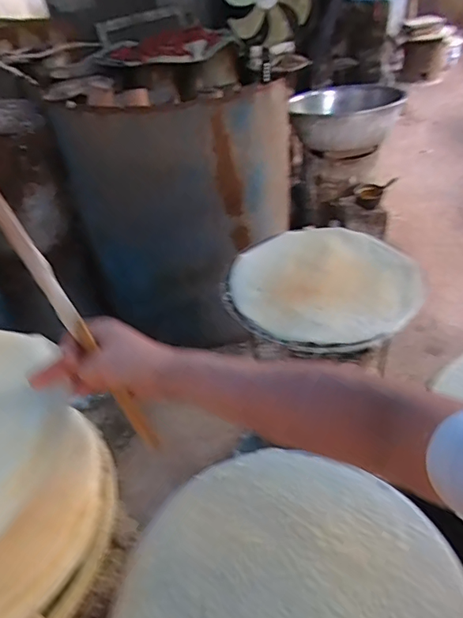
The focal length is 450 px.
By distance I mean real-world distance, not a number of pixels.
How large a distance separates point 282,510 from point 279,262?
53.8 cm

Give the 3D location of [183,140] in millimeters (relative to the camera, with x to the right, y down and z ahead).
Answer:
(-148, -524, 1392)

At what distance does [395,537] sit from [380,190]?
1.722 metres

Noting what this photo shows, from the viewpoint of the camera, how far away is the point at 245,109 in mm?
1456

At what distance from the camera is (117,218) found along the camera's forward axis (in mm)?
1674

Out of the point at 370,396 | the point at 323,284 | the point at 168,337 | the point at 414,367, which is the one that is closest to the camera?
the point at 370,396

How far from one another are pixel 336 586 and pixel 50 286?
42.2 centimetres

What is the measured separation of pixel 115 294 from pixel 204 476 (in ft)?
4.736

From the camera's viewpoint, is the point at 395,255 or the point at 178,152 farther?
the point at 178,152

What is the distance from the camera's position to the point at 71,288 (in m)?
1.814

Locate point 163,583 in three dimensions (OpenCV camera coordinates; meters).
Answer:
(-0.075, 0.303, 0.494)

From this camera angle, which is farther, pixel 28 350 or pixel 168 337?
pixel 168 337

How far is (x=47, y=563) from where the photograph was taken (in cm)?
50.3

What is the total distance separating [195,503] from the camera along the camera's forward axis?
1.828ft

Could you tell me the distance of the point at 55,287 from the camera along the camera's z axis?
41.3 cm

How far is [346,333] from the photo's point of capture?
760 mm

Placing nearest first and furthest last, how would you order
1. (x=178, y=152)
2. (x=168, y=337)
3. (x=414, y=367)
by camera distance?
1. (x=178, y=152)
2. (x=414, y=367)
3. (x=168, y=337)

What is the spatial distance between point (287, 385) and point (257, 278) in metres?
0.538

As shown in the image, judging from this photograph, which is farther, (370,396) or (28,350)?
(28,350)

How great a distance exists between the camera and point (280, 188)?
1.776 meters

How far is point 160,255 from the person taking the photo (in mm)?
1696

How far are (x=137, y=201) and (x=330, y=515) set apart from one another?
128.5 cm

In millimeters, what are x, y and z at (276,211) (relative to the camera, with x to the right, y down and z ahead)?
(175, -383, 1759)
